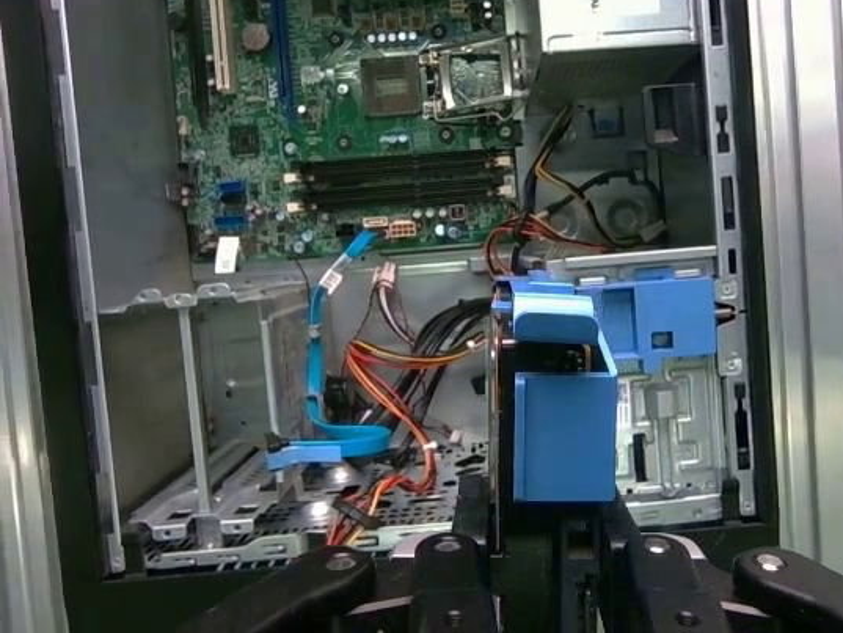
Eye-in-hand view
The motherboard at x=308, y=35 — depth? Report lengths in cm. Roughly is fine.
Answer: 45 cm, roughly.
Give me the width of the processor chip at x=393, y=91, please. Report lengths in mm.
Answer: 41 mm, roughly.
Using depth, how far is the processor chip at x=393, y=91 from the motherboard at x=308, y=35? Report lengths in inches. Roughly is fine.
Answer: Best guess: 3 in.
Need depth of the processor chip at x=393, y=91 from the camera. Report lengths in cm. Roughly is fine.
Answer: 45 cm or so.
